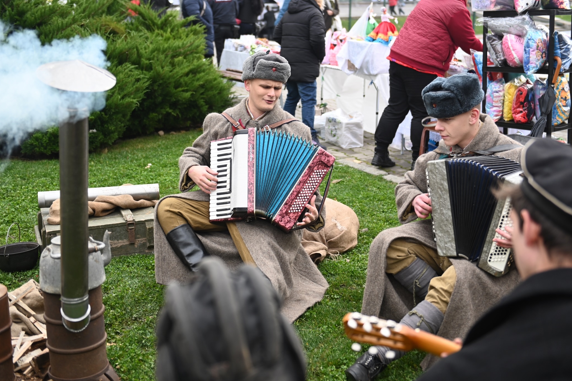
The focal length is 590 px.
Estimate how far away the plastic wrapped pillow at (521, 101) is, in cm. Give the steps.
Edge pixels: (526, 79), (529, 122)
Physical span: about 37.2 cm
Span in pixels = sqrt((529 - 526)^2 + (122 - 79)^2) = 43 px
Distance from the camera = focal length * physical span / span in pixels = 590 * 37.2 / 43 = 510.4 cm
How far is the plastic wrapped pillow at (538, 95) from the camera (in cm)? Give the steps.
Edge pixels: (537, 78), (538, 118)
Physical span: about 34.2 cm
Span in pixels = sqrt((538 - 537)^2 + (118 - 78)^2) = 40 px
Distance from the camera = focal length * physical span / span in pixels = 590 * 34.2 / 40 = 504.4 cm
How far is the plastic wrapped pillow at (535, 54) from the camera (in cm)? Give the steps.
Edge pixels: (533, 28), (530, 75)
Physical span: about 39.7 cm
Span in pixels = sqrt((533 - 530)^2 + (75 - 28)^2) = 47 px
Distance from the camera = focal length * physical span / span in pixels = 590 * 39.7 / 47 = 498.4 cm
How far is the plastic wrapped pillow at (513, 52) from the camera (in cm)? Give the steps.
Edge pixels: (513, 34), (512, 67)
Physical span: about 28.4 cm
Span in pixels = sqrt((513 - 512)^2 + (67 - 34)^2) = 33 px
Distance from the camera = focal length * physical span / span in pixels = 590 * 28.4 / 33 = 507.8 cm
